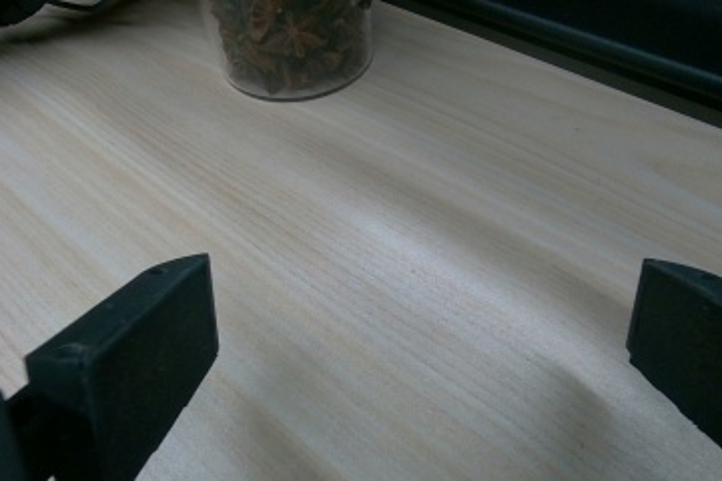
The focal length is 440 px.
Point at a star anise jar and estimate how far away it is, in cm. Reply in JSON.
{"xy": [289, 39], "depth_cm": 15.3}
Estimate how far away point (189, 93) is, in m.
0.174
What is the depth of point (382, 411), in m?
0.103
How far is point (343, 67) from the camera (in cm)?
16.7
